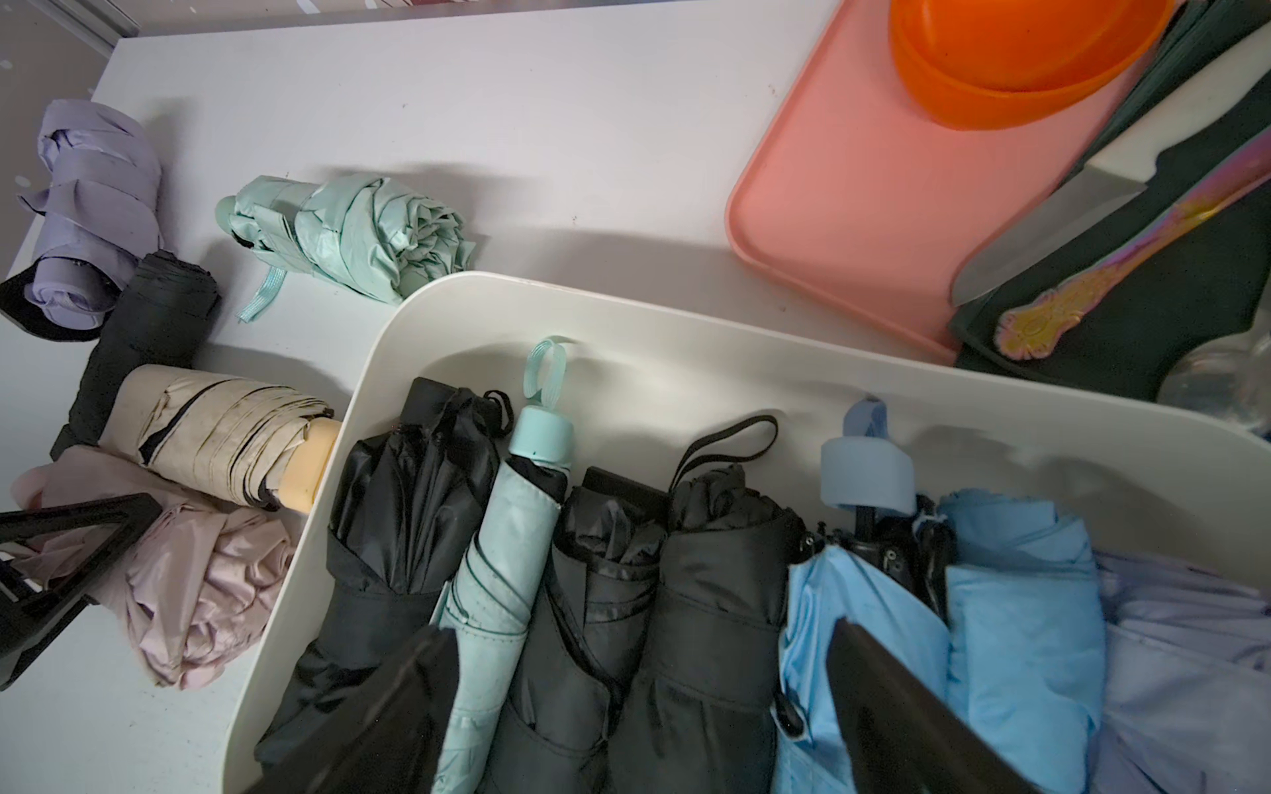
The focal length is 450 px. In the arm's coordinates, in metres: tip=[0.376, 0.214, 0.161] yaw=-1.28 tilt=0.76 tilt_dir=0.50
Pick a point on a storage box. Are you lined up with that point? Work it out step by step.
Storage box: pixel (1162, 478)
Where the gripper would land if lowered straight down: (682, 590)
Gap right in the image ≈ 0.190 m
Gap up in the image ≈ 0.041 m
Image right, in the arm's axes = (cos(yaw), sin(yaw)) = (cos(-1.28), sin(-1.28)) = (0.287, -0.958)
Image up, in the arm's axes = (-sin(yaw), cos(yaw)) = (0.958, 0.287)
Move = gap right * image right + gap up * image up = 0.190 * (0.287, -0.958) + 0.041 * (0.958, 0.287) = (0.094, -0.170) m
New position = tip + move = (0.376, 0.214) + (0.094, -0.170) = (0.470, 0.044) m
Distance to move = sqrt(0.094^2 + (-0.170)^2) = 0.194 m
Lined up (within 0.02 m)? 0.194 >= 0.02, so no
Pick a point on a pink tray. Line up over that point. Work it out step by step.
Pink tray: pixel (871, 196)
Where the gripper would land if lowered straight down: (682, 590)
Gap right in the image ≈ 0.108 m
Gap up in the image ≈ 0.197 m
Image right, in the arm's axes = (cos(yaw), sin(yaw)) = (cos(-1.28), sin(-1.28)) = (0.287, -0.958)
Image up, in the arm's axes = (-sin(yaw), cos(yaw)) = (0.958, 0.287)
Move = gap right * image right + gap up * image up = 0.108 * (0.287, -0.958) + 0.197 * (0.958, 0.287) = (0.220, -0.047) m
New position = tip + move = (0.376, 0.214) + (0.220, -0.047) = (0.596, 0.167) m
Distance to move = sqrt(0.220^2 + (-0.047)^2) = 0.225 m
Lined up before the move (within 0.02 m)? 0.225 >= 0.02, so no
